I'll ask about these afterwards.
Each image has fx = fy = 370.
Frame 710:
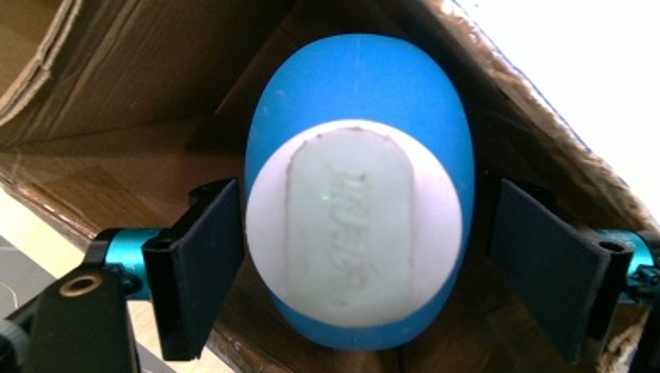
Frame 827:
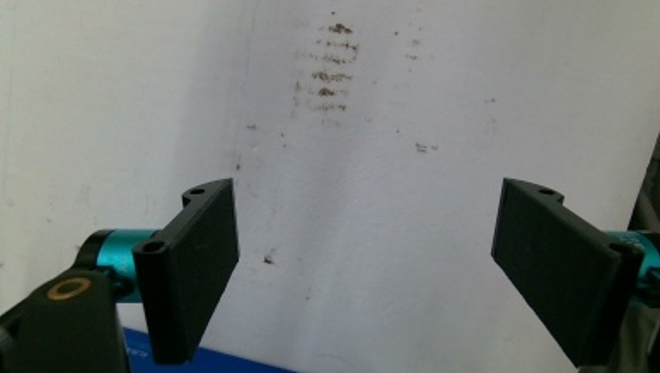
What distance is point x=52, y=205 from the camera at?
0.294 m.
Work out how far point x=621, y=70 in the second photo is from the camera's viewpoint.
0.258 m.
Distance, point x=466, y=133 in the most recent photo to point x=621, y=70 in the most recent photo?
0.115 m.
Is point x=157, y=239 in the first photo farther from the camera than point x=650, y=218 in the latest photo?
No.
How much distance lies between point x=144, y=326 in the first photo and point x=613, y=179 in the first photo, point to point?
0.316 m.
